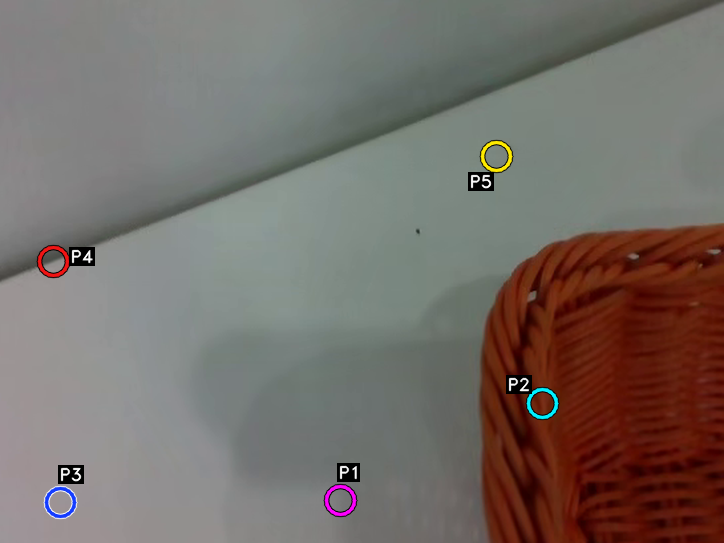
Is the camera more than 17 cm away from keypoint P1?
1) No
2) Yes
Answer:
2)
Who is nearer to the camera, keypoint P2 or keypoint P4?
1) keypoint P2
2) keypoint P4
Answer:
1)
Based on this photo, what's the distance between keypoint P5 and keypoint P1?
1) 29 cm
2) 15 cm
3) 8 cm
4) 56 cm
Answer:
2)
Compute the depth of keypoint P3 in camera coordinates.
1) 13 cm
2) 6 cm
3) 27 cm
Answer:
3)
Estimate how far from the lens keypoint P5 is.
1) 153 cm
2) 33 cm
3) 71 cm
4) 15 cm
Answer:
2)
